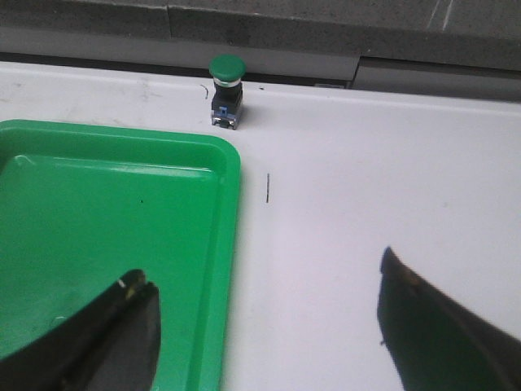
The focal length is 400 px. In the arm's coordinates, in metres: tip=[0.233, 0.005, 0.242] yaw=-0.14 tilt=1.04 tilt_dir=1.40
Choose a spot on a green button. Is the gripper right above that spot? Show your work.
Green button: at (226, 90)
Where the gripper would land: below the image
Offset right in the image ≈ -0.030 m
Offset up in the image ≈ 0.297 m
Image right, in the arm's axes = (cos(yaw), sin(yaw)) = (cos(-0.14), sin(-0.14)) = (0.990, -0.140)
Image up, in the arm's axes = (-sin(yaw), cos(yaw)) = (0.140, 0.990)
Move = offset right × image right + offset up × image up = -0.030 × (0.990, -0.140) + 0.297 × (0.140, 0.990) = (0.012, 0.298) m
New position = tip + move = (0.233, 0.005) + (0.012, 0.298) = (0.245, 0.303) m
Length of the move = √(0.012² + 0.298²) = 0.298 m
Lined up (within 0.02 m)? 0.298 ≥ 0.02, so no
